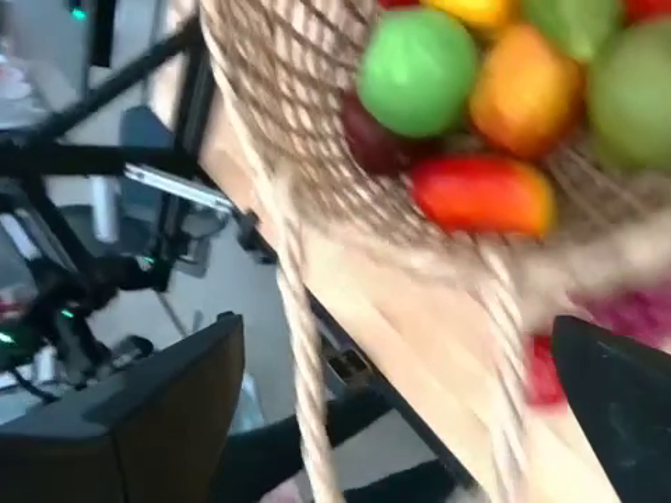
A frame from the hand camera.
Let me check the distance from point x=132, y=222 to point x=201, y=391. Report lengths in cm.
Approximately 131.2 cm.
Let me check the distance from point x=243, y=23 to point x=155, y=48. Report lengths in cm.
Approximately 36.8 cm.
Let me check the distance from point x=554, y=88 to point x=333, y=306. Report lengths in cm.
Approximately 36.1 cm.
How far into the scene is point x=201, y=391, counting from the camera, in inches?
It's about 3.2 in away.
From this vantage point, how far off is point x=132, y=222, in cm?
127.7 cm, roughly.
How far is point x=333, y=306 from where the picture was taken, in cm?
It's roughly 55.4 cm from the lens.
